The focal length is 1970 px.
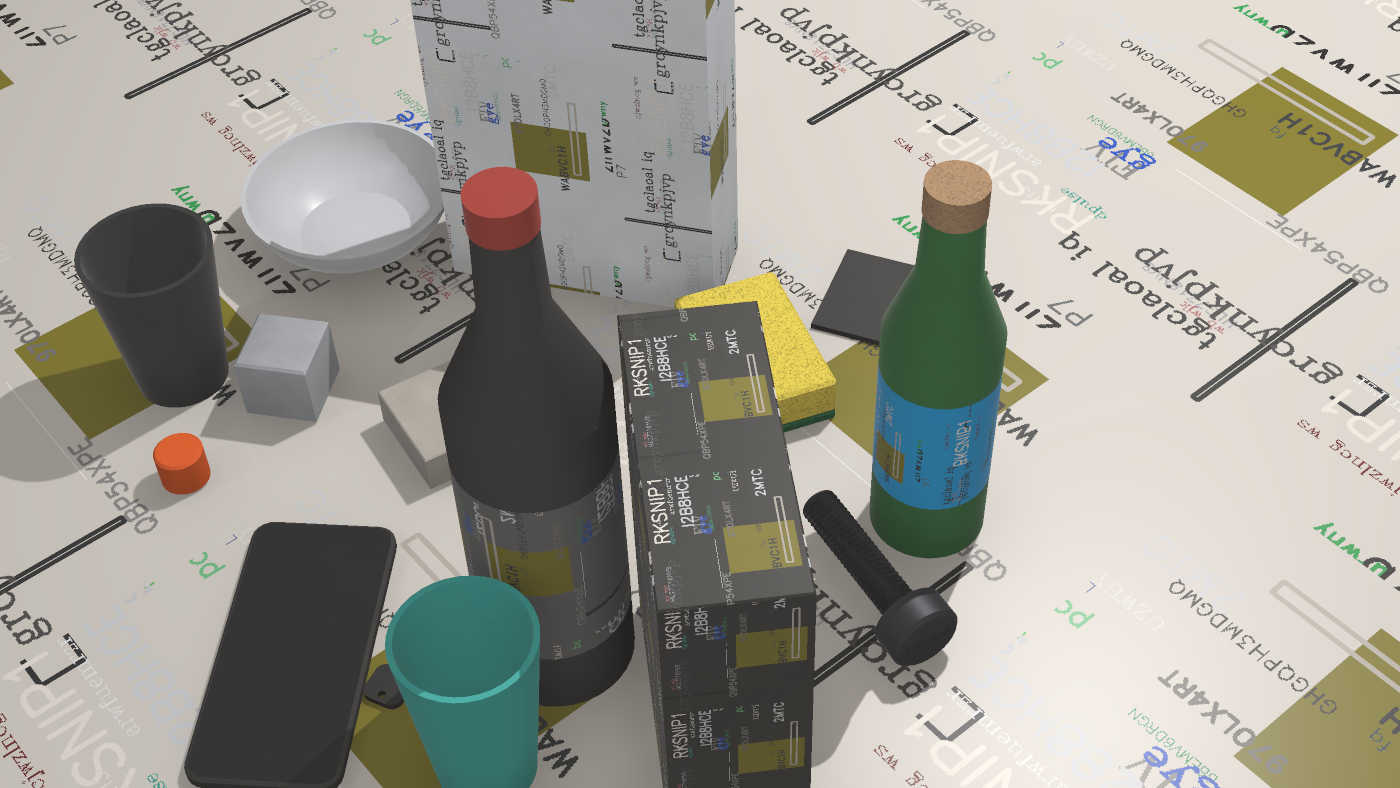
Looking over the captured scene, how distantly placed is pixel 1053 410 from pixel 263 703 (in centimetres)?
44.9

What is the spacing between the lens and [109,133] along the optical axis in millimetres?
1265

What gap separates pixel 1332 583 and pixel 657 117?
42.2 centimetres

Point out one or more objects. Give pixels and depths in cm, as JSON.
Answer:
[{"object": "cylinder", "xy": [181, 463], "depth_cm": 104.3}]

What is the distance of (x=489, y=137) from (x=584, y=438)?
12.02 inches

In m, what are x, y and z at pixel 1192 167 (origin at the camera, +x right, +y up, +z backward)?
(0.304, 0.140, -1.217)

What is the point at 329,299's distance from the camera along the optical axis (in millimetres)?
1157

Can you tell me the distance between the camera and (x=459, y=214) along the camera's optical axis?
3.717 feet

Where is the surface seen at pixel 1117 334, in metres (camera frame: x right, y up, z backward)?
(0.238, 0.034, -1.122)

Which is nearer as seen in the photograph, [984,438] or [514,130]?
[984,438]

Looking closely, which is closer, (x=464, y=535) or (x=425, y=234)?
(x=464, y=535)

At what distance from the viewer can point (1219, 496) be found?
1.040 metres

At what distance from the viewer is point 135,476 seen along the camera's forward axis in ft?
3.505

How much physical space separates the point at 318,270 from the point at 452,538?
20.6cm

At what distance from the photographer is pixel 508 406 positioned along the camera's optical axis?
2.673ft

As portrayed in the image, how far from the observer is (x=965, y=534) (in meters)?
1.011

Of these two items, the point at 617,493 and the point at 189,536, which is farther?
the point at 189,536

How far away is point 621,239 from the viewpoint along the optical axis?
43.86 inches
